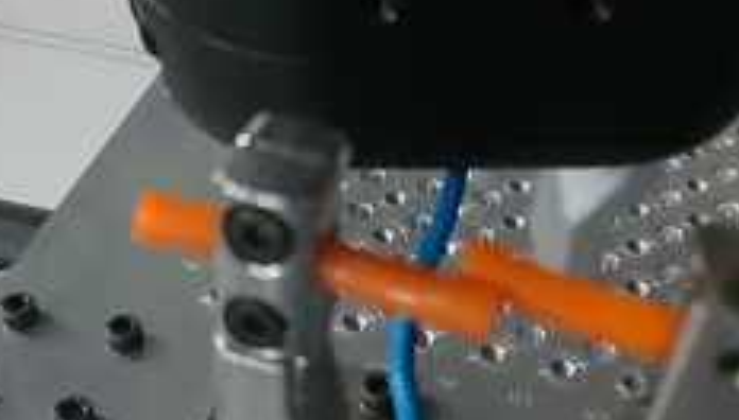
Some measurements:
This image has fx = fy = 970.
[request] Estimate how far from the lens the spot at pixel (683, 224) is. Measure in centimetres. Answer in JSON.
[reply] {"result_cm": 32.8}
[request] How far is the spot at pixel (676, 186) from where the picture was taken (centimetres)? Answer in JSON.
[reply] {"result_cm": 34.5}
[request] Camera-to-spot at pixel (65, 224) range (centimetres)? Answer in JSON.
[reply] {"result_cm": 30.4}
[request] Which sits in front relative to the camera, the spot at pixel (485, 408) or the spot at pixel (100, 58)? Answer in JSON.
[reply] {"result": "spot at pixel (485, 408)"}
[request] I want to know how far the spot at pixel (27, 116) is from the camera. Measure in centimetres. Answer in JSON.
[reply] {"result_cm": 151.6}
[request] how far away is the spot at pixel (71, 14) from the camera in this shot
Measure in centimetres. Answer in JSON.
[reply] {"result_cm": 160.9}
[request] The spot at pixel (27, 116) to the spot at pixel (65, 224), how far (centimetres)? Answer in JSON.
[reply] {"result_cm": 129.8}
